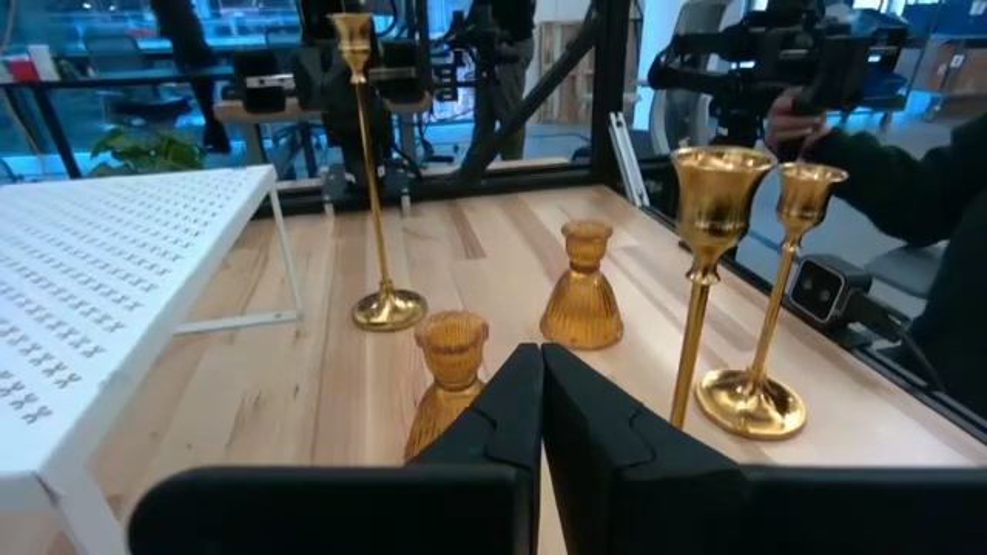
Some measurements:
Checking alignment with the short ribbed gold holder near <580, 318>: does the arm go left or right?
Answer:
right
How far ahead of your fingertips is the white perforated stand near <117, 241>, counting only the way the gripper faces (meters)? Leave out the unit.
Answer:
0.175
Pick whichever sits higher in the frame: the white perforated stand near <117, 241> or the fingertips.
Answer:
the white perforated stand near <117, 241>
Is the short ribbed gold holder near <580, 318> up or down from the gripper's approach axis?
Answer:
down
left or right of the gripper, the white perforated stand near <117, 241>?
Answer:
left
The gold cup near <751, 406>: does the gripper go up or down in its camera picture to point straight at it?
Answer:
down
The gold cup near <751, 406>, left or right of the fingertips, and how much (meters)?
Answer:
0.166 right
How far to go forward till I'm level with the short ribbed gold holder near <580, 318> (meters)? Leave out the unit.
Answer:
0.298
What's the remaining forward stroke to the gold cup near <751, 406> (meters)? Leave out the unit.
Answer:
0.199
